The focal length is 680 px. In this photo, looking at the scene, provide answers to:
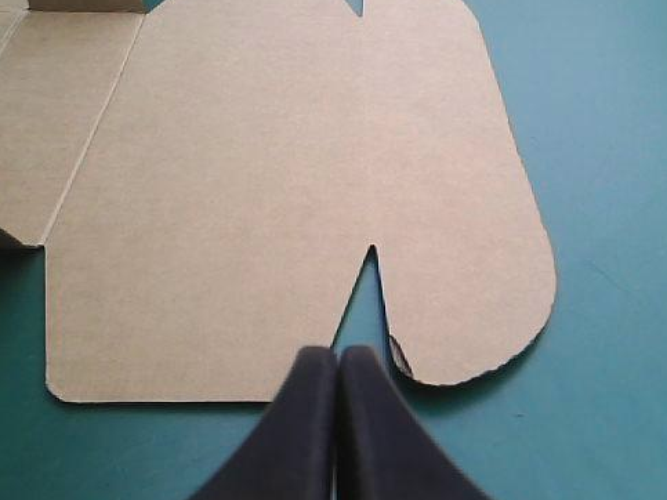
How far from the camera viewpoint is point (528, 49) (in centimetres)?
54.4

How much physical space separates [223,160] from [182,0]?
224mm

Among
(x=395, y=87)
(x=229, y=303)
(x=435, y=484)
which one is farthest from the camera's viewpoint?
(x=395, y=87)

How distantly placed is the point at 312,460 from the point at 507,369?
26.0 cm

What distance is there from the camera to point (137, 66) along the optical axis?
497 millimetres

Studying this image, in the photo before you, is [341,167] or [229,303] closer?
[229,303]

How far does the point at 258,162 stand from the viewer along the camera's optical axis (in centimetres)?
42.7

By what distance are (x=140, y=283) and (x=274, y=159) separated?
12.4 cm

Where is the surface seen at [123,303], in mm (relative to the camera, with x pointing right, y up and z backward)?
(-105, -26, -343)

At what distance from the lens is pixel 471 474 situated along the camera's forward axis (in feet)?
0.953

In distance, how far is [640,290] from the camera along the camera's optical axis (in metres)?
0.366

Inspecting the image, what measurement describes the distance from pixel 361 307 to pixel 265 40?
27.7cm

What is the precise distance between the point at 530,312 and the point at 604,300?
43 mm

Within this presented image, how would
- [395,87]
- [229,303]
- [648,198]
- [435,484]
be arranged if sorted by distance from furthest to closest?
[395,87], [648,198], [229,303], [435,484]

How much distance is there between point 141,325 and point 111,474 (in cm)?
7.5

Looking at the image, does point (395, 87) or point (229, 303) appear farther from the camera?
point (395, 87)

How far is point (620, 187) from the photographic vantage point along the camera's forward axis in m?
0.427

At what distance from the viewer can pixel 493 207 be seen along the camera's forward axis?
0.408 metres

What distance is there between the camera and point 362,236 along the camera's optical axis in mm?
386

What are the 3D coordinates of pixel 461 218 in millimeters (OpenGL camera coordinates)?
(75, 18, -400)

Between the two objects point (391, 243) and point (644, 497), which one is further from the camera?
point (391, 243)

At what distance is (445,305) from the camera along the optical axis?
13.78 inches

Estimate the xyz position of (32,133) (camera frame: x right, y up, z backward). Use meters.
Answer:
(-0.192, 0.075, -0.434)
